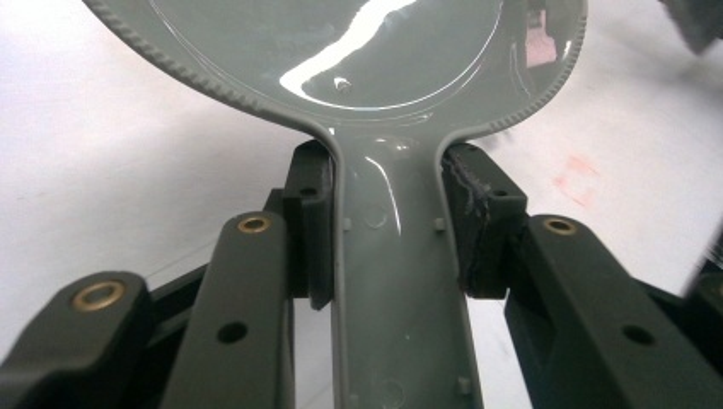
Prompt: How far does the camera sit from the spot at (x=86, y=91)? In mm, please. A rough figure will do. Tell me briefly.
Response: 223 mm from the camera.

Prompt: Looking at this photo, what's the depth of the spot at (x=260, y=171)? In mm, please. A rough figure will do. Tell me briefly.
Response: Close to 223 mm.

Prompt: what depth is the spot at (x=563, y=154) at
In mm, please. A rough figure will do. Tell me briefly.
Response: It's about 295 mm away.

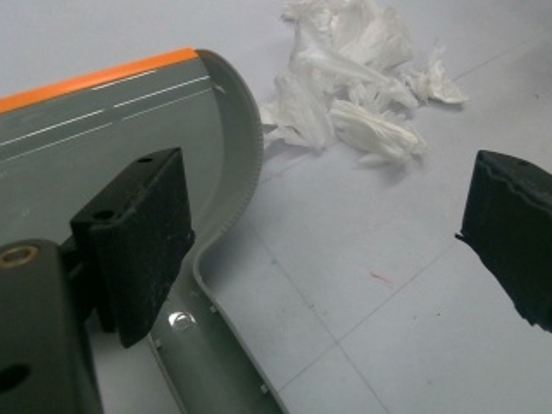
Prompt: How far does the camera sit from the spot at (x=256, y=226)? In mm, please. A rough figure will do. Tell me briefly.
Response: 199 mm from the camera.

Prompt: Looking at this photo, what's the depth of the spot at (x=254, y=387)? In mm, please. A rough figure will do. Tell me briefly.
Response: Close to 159 mm.

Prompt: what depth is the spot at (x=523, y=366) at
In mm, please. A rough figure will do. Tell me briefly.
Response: It's about 177 mm away.

